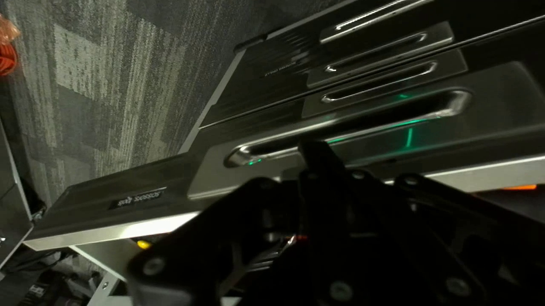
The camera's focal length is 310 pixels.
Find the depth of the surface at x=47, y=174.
The camera is 187.6 cm from the surface at x=47, y=174.
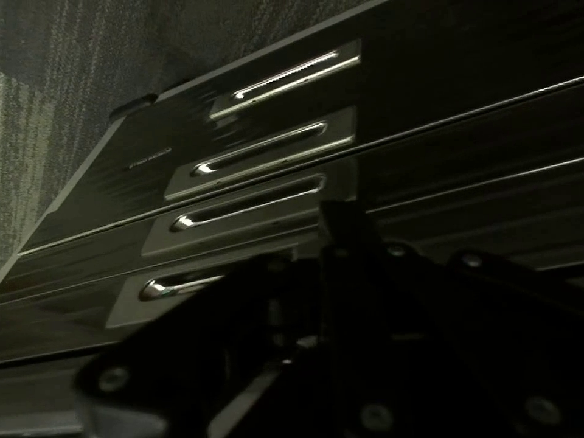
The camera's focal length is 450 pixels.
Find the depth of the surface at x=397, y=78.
The camera is 42.6 cm from the surface at x=397, y=78.
